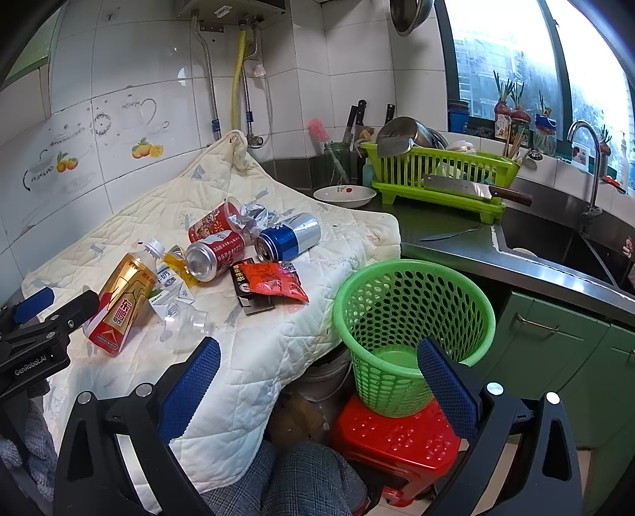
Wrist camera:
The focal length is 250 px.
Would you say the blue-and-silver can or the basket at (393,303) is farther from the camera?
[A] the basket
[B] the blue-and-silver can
[A] the basket
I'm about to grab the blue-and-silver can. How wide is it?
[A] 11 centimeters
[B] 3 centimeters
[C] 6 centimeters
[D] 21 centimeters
[C] 6 centimeters
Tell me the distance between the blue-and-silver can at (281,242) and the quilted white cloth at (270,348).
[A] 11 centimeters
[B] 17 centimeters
[B] 17 centimeters
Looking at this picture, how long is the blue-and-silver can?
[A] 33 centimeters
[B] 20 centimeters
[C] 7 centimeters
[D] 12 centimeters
[D] 12 centimeters
